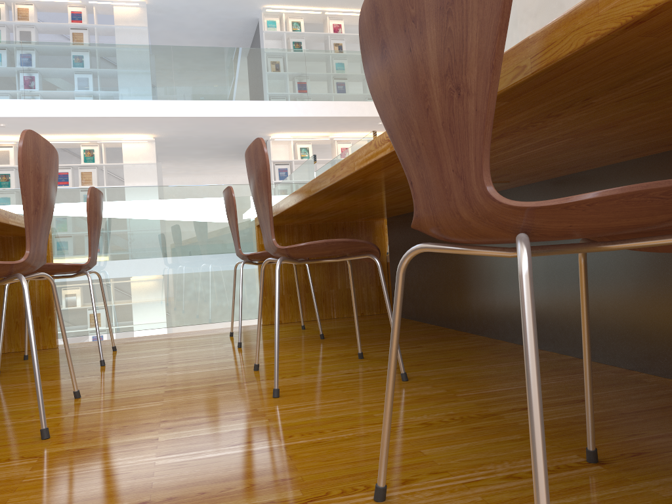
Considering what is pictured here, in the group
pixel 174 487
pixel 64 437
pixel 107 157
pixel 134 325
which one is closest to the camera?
pixel 174 487

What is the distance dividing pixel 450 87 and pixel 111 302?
281 centimetres

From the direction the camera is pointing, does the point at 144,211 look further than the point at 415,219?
Yes

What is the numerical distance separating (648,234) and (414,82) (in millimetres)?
355

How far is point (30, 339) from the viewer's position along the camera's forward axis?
1.30 meters

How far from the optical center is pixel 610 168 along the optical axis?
1.59m

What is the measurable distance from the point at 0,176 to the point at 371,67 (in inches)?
348

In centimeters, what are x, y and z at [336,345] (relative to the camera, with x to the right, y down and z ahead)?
(0, 38, 234)

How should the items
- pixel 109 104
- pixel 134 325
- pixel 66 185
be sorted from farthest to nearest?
pixel 66 185 → pixel 109 104 → pixel 134 325

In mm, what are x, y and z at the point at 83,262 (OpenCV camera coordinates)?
(-1306, 53, 3005)

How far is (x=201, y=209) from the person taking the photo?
3214 millimetres

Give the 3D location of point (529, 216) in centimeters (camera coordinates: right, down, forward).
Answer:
(18, -3, 54)

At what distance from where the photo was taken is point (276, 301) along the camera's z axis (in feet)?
5.12

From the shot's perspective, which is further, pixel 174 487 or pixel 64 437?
pixel 64 437

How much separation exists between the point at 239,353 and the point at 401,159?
5.56ft

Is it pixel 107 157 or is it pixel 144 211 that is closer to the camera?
pixel 144 211

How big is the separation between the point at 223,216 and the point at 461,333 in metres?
1.51

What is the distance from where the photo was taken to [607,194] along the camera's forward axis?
50cm

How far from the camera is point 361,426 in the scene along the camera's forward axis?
3.96 ft

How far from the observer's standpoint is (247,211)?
130 inches

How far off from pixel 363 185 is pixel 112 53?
7.03 metres

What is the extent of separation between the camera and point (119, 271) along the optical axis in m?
3.06

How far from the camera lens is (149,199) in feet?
10.2
